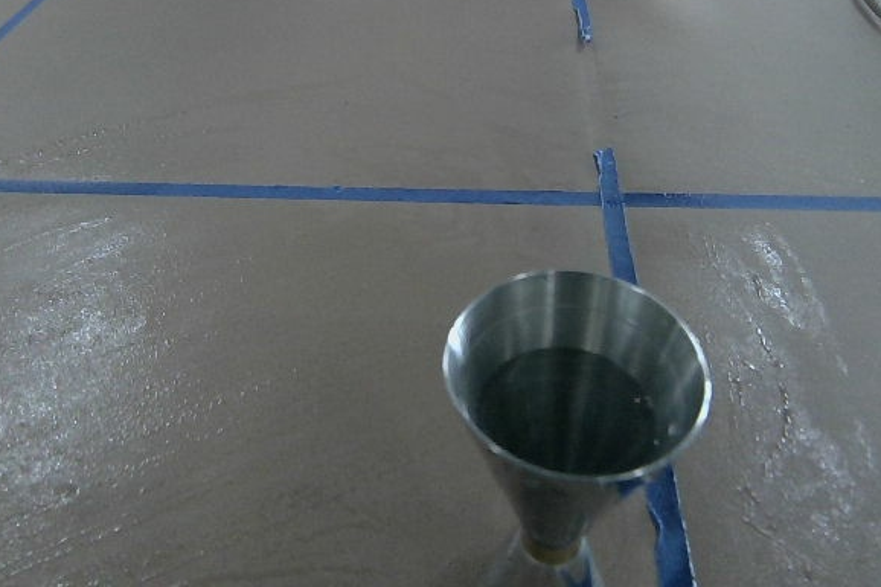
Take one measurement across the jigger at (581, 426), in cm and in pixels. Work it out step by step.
Actual size ≈ 4.1 cm
Edge pixels: (478, 445), (709, 403)
Size in pixels = √((709 - 478)² + (445 - 403)²) = 235 px
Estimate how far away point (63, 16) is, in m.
0.51
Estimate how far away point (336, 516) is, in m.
0.23
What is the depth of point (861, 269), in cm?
30.4
